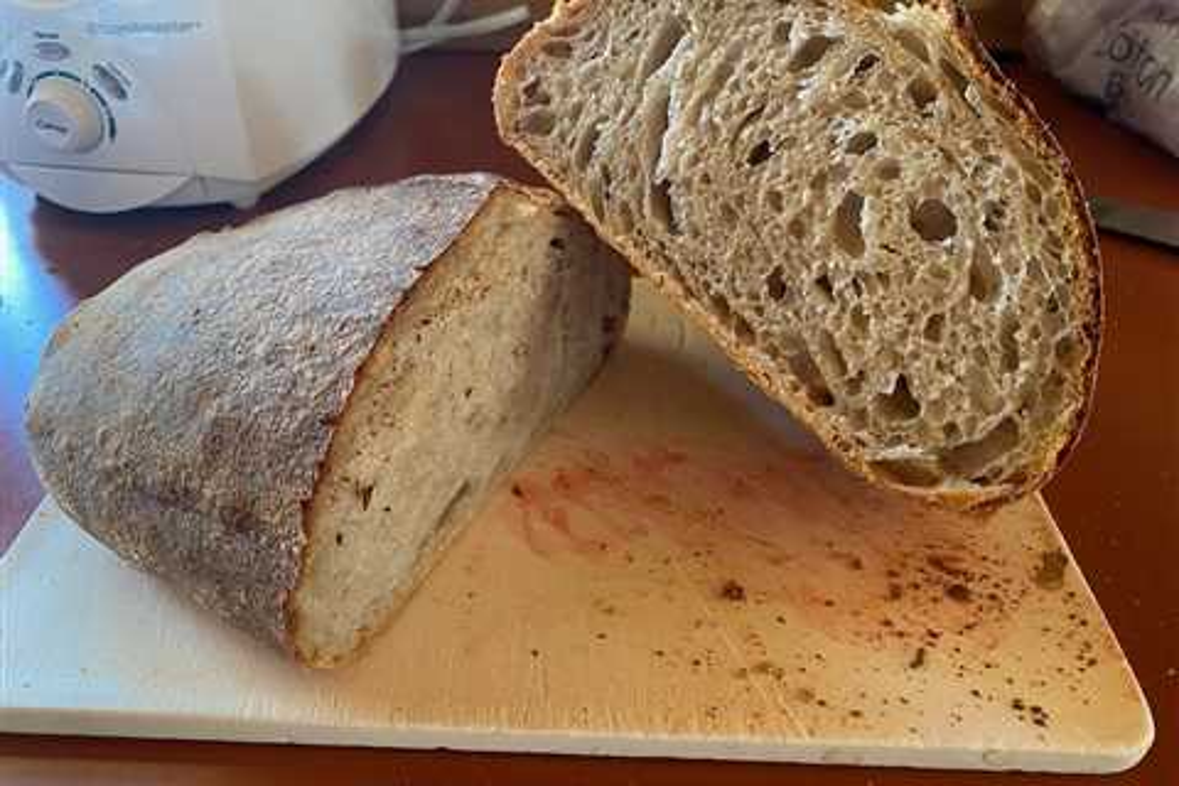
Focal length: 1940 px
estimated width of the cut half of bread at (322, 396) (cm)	14
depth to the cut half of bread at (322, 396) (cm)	66
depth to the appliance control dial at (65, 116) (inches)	34
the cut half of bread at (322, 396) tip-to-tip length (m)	0.21
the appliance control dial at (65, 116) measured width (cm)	4
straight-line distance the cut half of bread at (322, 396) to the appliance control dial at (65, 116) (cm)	27
